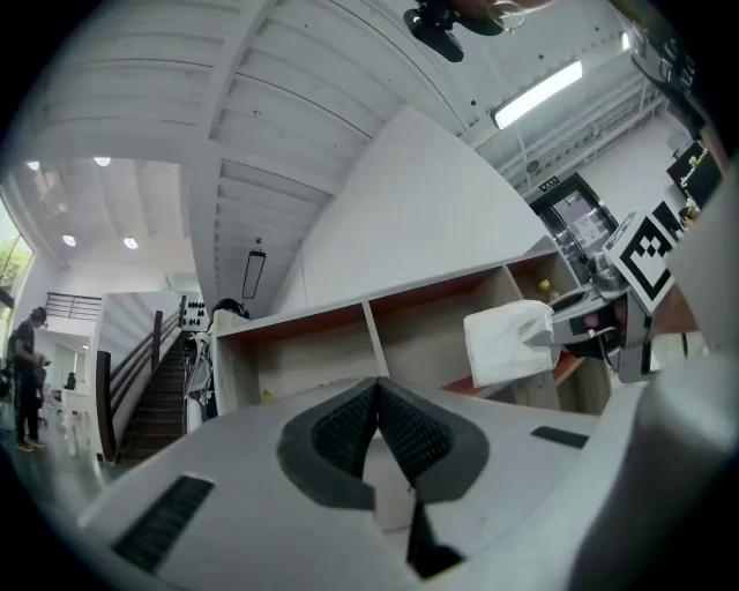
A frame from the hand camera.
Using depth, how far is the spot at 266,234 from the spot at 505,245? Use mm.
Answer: Straight line: 2415 millimetres.
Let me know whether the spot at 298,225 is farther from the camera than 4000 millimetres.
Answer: no
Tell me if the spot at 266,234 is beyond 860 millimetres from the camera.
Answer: yes
